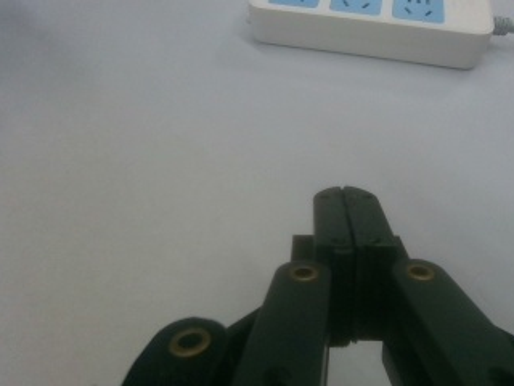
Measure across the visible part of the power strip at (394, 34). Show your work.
Real span ≈ 16.2 cm
Opposite edges: (252, 34), (490, 34)
Span in the image = 490 − 252 = 238 px
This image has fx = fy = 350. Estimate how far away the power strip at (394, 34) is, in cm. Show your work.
Depth = focal length × real span / span in the image = 350 × 16.2 / 238 = 23.8 cm
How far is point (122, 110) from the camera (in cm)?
22.2
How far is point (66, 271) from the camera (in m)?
0.167
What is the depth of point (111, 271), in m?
0.167
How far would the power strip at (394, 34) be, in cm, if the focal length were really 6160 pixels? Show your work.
Depth = focal length × real span / span in the image = 6160 × 16.2 / 238 = 419.3 cm
